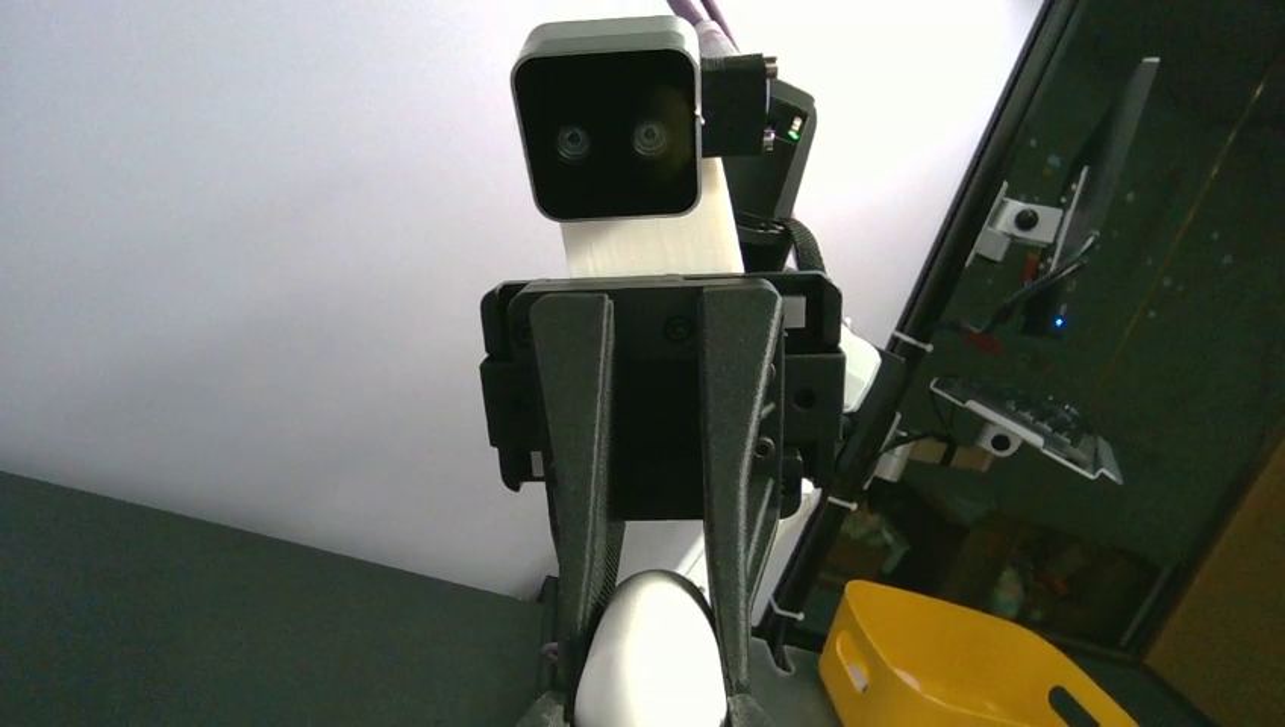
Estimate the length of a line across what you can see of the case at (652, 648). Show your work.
Actual span: about 2.1 cm
Opposite edges: (590, 648), (717, 648)
Span in pixels = 717 - 590 = 127 px
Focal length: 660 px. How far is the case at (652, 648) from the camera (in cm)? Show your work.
Depth = focal length * actual span / span in pixels = 660 * 2.1 / 127 = 10.9 cm
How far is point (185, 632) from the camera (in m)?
0.542
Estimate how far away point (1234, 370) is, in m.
2.750
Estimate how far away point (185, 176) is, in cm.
62.5
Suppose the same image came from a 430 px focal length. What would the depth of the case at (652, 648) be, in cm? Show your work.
Depth = focal length * actual span / span in pixels = 430 * 2.1 / 127 = 7.1 cm
